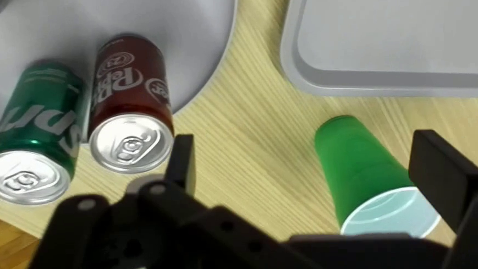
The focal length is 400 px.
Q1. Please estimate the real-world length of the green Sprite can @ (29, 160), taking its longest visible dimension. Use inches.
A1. 4.3 inches.

